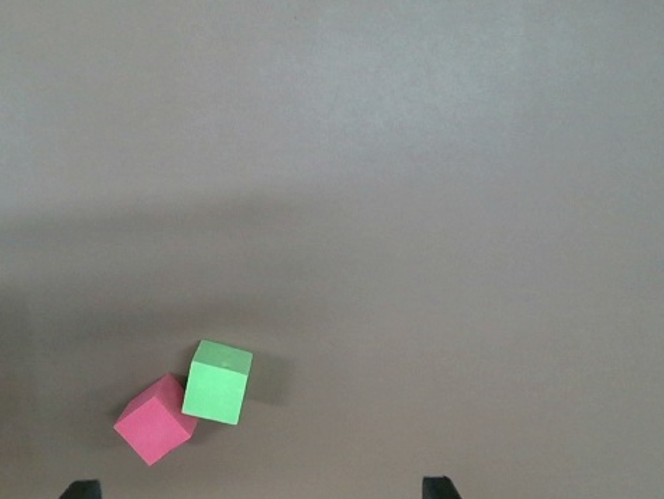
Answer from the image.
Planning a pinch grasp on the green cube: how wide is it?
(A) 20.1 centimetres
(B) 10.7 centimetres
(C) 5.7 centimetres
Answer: C
